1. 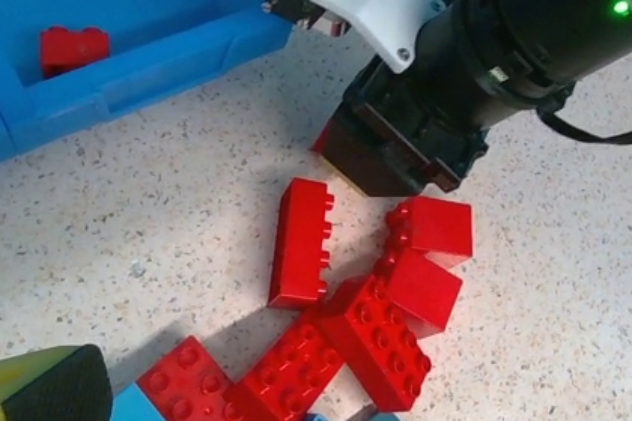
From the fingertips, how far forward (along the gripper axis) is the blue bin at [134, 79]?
Roughly 20.1 centimeters.
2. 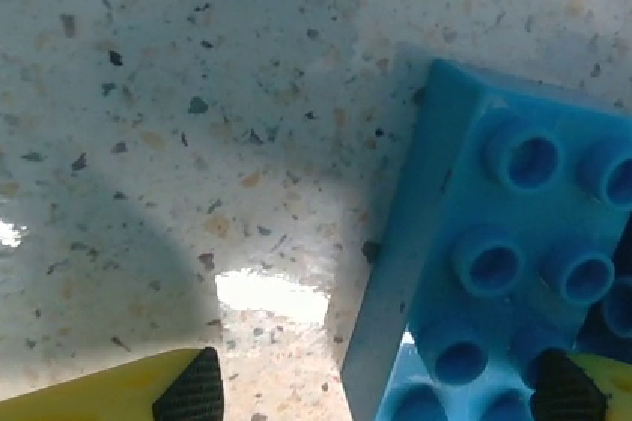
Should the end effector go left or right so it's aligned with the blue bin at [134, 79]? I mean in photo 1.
From what I can see, left.
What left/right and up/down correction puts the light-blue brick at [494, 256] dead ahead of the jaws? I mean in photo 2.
1.6 centimeters to the right and 2.3 centimeters up in the gripper frame.
